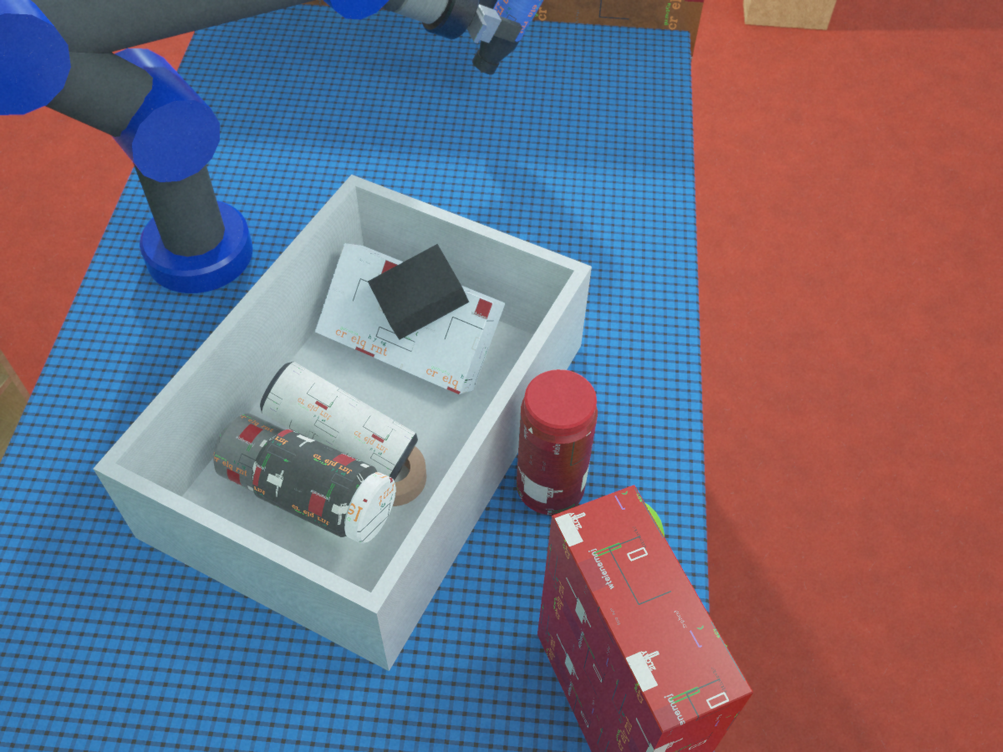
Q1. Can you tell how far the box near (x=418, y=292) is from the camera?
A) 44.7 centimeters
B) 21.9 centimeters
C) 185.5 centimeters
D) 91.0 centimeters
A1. D

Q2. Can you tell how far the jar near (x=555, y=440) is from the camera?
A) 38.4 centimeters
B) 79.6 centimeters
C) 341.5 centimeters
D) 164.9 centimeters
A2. B

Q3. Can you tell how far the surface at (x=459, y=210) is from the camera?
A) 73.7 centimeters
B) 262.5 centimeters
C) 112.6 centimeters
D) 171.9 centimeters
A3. C

